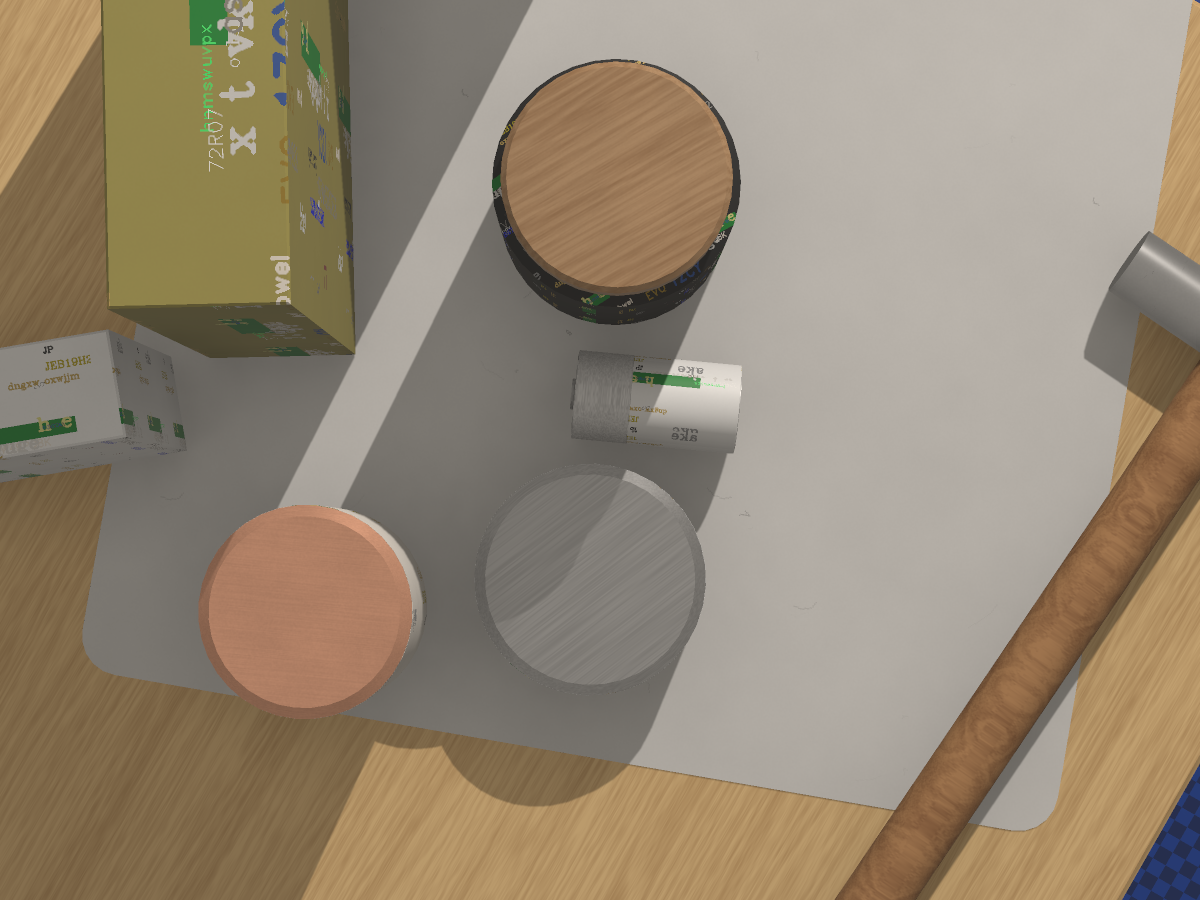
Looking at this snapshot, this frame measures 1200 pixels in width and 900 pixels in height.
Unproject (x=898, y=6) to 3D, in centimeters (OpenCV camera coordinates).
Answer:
(11.3, -16.8, 130.8)

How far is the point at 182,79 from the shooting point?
103.1 centimetres

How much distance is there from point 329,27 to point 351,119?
0.099 m

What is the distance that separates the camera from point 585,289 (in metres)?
1.186

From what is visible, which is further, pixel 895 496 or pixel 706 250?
pixel 895 496

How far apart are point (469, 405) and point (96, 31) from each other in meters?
0.200

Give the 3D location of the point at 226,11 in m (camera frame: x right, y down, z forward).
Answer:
(-0.111, -0.131, 1.032)

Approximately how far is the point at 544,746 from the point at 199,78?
36.3 cm

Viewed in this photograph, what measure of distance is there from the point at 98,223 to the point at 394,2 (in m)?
0.139

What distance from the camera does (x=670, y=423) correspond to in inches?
50.13

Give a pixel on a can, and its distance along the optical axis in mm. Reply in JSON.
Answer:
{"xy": [311, 610], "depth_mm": 1192}

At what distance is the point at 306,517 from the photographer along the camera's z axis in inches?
46.97

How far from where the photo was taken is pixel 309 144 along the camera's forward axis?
3.650 feet

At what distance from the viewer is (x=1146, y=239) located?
1283 mm

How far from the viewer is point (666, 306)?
4.135 ft

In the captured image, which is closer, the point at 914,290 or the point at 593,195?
the point at 593,195

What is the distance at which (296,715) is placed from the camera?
3.918ft
